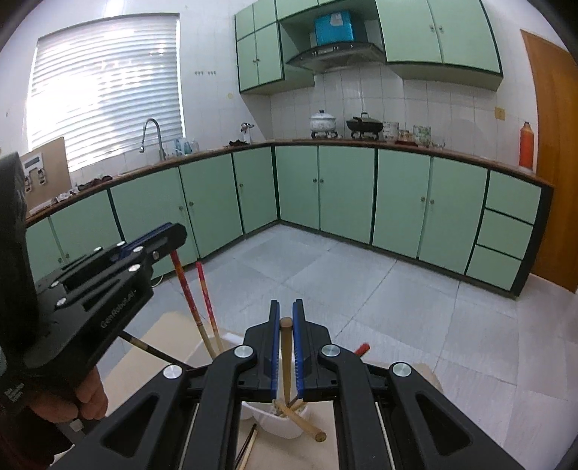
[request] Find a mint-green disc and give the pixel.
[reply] not in view
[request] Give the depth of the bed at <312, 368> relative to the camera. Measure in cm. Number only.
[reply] no bed visible
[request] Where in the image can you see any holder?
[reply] <286, 431>
